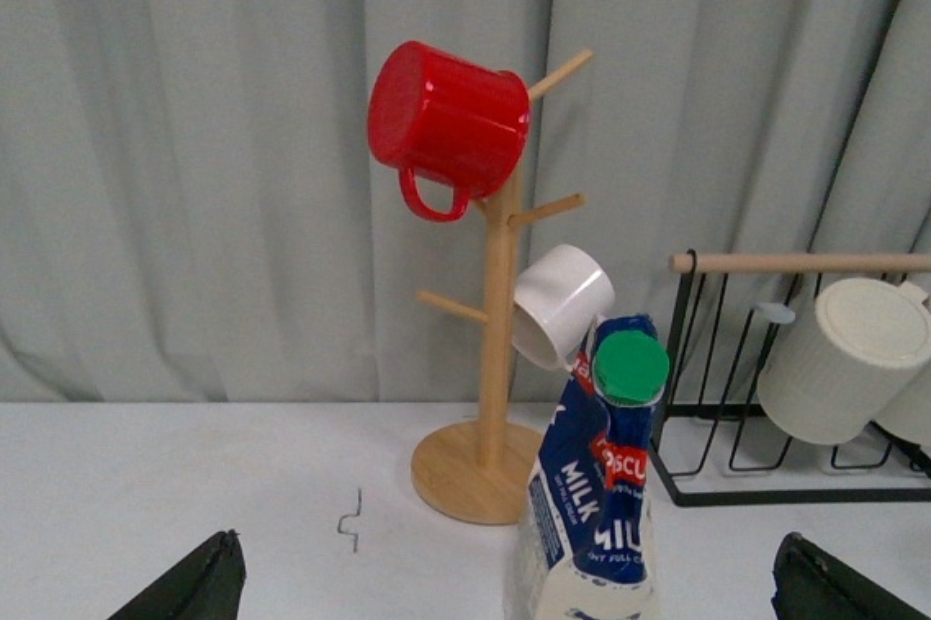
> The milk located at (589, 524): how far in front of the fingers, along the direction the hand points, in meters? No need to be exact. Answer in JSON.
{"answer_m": 0.16}
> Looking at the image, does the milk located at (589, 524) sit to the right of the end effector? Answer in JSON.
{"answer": true}
